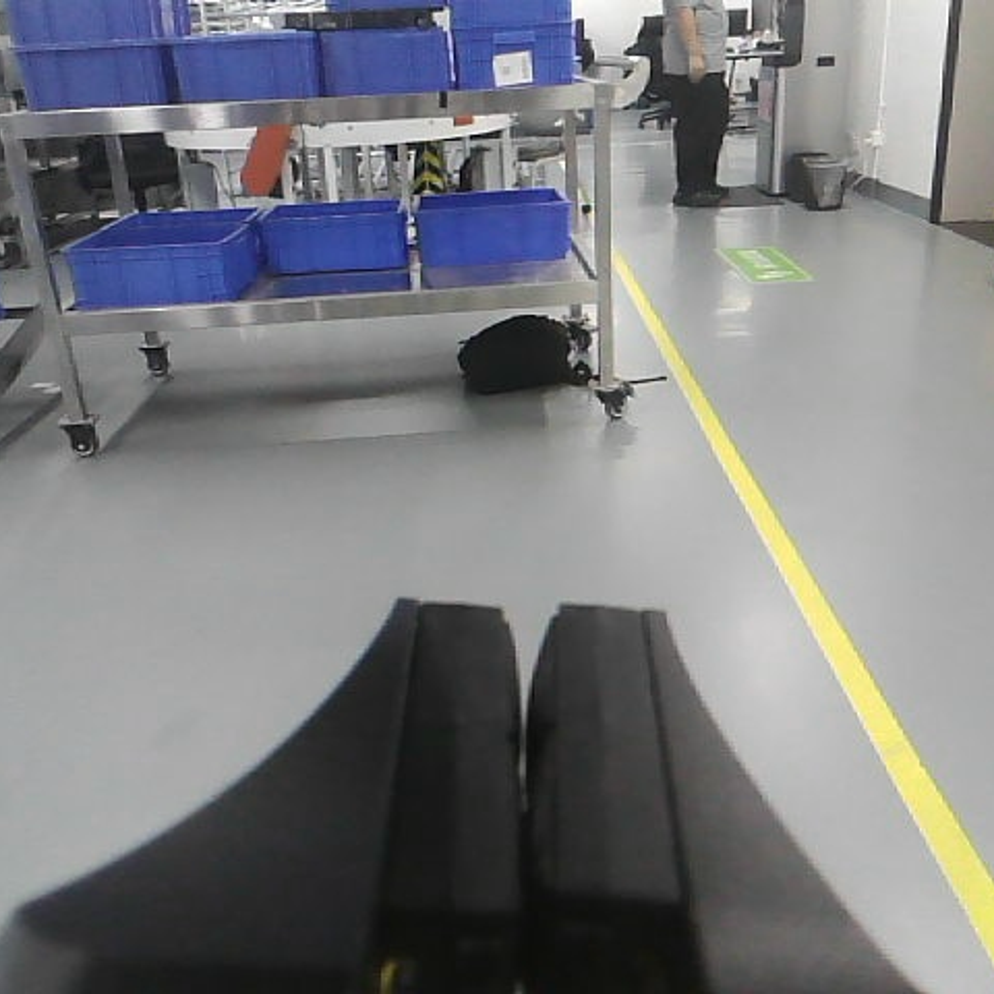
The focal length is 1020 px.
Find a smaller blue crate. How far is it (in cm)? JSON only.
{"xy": [179, 257], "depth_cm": 253.0}
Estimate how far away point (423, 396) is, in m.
2.98
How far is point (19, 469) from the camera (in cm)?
261.6
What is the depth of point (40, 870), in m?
1.35
